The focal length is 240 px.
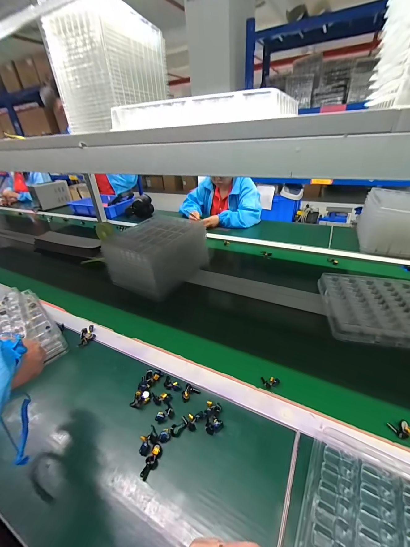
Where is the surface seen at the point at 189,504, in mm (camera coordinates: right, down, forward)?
(-23, 337, 343)

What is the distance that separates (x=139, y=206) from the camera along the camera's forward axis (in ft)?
4.511

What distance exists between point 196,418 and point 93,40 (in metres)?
0.963

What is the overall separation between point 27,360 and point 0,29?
7.272 feet

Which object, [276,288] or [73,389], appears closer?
[73,389]

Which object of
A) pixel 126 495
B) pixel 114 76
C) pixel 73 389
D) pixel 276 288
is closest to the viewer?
pixel 126 495

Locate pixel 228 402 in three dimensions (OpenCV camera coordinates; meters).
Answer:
(0.045, 0.253, 0.463)

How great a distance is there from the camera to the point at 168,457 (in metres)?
0.394

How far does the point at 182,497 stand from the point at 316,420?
252 millimetres

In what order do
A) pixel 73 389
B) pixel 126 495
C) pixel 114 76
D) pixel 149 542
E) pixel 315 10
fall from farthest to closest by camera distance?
1. pixel 315 10
2. pixel 114 76
3. pixel 73 389
4. pixel 126 495
5. pixel 149 542

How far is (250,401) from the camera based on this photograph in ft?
1.504

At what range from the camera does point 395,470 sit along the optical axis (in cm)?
34.0

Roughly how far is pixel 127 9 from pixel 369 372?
132.6cm

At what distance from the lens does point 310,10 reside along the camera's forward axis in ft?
6.009

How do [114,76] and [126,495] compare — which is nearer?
[126,495]

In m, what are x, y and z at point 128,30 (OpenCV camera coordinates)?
(-0.234, -0.744, 0.721)

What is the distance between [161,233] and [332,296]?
1.843 feet

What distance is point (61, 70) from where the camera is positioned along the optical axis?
0.735 meters

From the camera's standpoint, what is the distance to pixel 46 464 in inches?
15.38

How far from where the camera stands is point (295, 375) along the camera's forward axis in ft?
2.745

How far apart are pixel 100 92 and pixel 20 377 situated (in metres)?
0.792

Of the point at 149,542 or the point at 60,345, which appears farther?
the point at 60,345

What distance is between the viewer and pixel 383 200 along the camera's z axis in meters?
0.887
